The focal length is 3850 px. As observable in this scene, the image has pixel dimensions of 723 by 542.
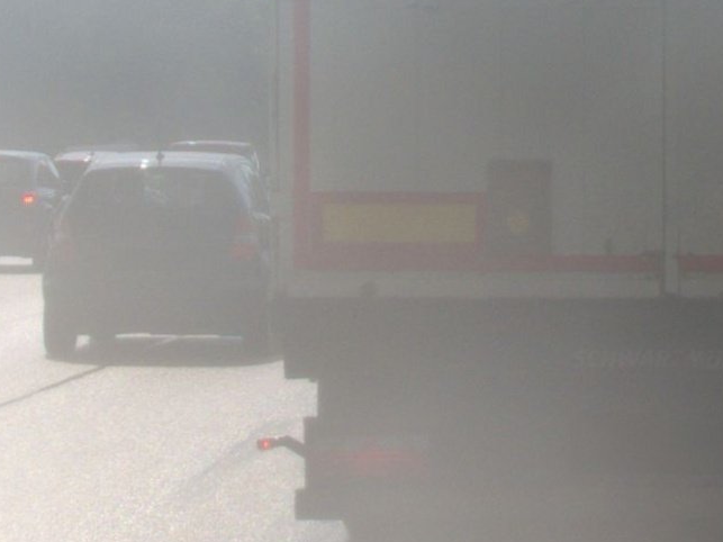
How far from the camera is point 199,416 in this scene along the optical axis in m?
11.9

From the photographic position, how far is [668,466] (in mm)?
12250

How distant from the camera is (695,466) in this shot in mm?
12238

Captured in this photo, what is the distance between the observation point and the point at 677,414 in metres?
15.0

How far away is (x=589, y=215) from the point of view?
480 inches

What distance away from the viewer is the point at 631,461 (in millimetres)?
12275

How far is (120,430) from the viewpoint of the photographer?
1186 centimetres

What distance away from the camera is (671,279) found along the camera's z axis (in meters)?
11.9
